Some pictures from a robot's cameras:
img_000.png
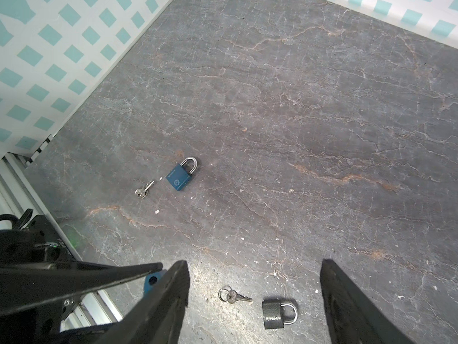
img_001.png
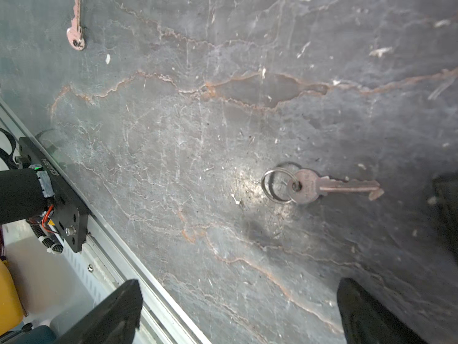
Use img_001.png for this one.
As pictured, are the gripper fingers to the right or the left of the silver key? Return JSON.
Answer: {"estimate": "left"}
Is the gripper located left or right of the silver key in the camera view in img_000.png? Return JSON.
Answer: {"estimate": "right"}
